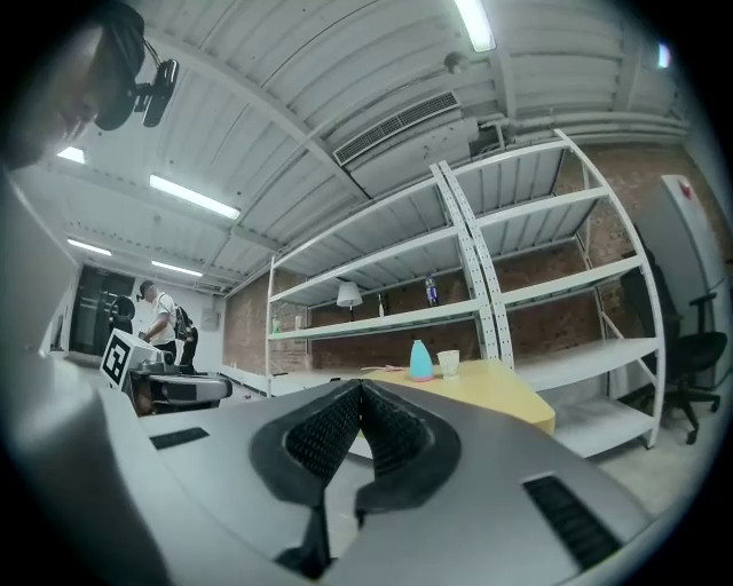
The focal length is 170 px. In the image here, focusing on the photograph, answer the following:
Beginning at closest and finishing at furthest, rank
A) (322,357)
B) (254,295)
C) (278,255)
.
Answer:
(322,357) < (278,255) < (254,295)

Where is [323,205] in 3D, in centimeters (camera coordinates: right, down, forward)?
(-57.8, -133.2, 236.0)

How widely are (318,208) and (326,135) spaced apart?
1.114m

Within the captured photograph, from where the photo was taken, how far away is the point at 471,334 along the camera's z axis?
1.235 meters

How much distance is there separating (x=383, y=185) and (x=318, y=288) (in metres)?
1.354

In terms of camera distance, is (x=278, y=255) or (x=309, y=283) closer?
(x=309, y=283)

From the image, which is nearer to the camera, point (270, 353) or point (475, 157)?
point (475, 157)

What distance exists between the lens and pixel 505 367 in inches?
18.15

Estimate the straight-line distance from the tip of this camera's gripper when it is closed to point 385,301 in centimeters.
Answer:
105.5

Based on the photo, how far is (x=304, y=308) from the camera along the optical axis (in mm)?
2378

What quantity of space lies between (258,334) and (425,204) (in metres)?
3.557

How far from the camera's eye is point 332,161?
4.984ft

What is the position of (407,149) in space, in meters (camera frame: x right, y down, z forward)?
(0.420, -1.383, 1.324)

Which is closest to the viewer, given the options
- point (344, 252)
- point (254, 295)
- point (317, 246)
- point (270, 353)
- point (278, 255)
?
point (317, 246)

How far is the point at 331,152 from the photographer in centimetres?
150.5

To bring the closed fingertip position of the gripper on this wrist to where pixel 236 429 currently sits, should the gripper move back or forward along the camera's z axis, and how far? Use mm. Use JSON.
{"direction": "back", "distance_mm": 64}

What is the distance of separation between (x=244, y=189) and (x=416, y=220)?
7.213 feet

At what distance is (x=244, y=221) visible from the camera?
2.386 metres

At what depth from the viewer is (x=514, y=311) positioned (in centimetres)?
107.9

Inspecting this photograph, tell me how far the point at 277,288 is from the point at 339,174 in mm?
2271

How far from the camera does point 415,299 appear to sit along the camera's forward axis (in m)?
1.574

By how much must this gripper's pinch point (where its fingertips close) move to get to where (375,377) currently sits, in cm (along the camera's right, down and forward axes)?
(6.3, 31.8, 63.4)

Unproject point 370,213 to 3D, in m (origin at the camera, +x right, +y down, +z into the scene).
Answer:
(0.059, -0.622, 1.239)

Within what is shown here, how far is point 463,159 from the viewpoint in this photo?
137.3 centimetres

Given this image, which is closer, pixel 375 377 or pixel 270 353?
pixel 375 377

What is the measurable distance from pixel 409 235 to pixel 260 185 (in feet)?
6.490

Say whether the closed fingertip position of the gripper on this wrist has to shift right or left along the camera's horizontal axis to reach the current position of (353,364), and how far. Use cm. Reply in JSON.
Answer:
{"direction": "left", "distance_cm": 9.4}
